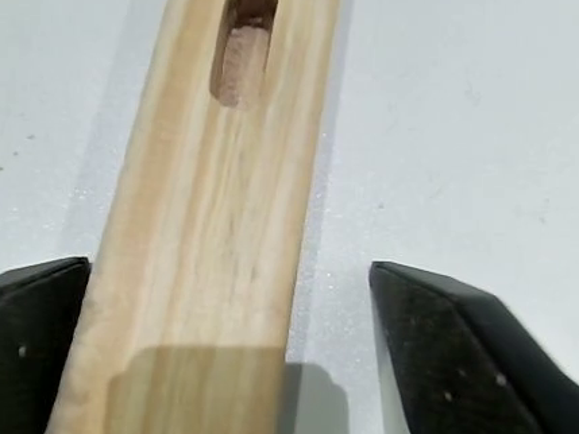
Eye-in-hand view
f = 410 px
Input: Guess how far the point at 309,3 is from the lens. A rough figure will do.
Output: about 10 cm
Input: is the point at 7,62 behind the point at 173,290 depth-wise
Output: yes
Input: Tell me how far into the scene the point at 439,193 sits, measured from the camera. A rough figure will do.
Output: about 11 cm
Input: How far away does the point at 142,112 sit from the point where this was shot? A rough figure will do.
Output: about 9 cm
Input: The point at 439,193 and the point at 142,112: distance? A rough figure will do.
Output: about 8 cm
